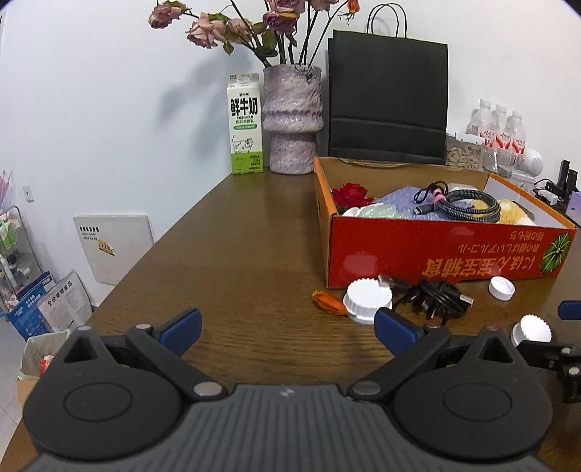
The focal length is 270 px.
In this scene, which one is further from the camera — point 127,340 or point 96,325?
point 96,325

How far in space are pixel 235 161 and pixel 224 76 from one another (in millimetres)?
245

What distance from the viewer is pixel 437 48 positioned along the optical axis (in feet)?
1.272

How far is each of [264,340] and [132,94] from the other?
807 millimetres

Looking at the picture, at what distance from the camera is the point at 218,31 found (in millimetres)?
363

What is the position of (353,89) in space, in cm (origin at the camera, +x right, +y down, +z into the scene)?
(13.1, -31.0, 47.6)

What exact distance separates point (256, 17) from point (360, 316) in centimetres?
69.2

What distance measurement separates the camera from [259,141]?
1.875ft

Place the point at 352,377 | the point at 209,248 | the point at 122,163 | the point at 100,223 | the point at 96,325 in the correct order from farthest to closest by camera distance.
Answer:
the point at 100,223 > the point at 122,163 > the point at 209,248 > the point at 96,325 > the point at 352,377

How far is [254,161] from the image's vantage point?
59.2 cm

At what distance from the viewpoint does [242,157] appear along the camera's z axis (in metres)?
0.583

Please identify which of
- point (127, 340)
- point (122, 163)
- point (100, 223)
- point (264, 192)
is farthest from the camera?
point (100, 223)

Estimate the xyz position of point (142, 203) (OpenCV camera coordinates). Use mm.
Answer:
(-480, -131, 793)

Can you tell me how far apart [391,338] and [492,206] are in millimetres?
256

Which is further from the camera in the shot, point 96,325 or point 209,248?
point 209,248

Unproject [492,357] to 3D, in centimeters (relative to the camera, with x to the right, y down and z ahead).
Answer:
(7.8, 4.4, 7.5)

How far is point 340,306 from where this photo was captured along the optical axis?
0.663ft

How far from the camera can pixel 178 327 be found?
11.7cm

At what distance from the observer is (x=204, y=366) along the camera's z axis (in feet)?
0.545

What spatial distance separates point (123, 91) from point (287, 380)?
876 mm

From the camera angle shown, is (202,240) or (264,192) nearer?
(202,240)

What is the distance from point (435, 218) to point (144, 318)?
0.320 meters

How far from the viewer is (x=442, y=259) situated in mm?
211
